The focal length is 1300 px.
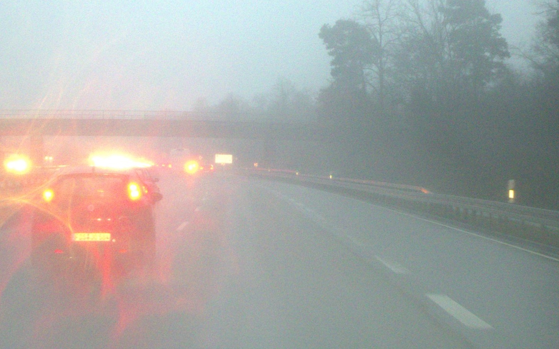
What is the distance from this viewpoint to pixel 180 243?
16.4 metres

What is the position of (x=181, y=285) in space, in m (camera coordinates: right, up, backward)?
(-1.23, -1.38, -16.36)

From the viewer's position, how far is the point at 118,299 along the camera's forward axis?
53.3ft

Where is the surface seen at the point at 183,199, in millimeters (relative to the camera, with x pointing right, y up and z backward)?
(-1210, -308, -16355)

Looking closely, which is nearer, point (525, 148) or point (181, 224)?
point (181, 224)

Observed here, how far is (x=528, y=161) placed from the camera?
30664mm

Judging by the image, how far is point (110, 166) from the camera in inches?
645

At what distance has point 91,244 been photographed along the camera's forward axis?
1628cm

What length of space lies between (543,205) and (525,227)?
666 mm

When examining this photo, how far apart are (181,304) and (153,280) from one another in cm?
47

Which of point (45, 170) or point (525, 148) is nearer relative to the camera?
point (45, 170)

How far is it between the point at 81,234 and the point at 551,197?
665 inches

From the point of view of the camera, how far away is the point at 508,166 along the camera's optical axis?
100 ft

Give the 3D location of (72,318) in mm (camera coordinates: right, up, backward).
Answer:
(-2588, -1784, -16249)

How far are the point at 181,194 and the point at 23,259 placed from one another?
2.12 metres

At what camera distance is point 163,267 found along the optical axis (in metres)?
16.4

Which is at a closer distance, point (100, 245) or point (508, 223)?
point (100, 245)

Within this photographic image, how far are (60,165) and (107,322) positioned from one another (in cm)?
203

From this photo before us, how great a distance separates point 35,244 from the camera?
16270mm

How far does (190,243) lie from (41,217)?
1884 millimetres

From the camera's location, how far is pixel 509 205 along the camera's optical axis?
30.7 m
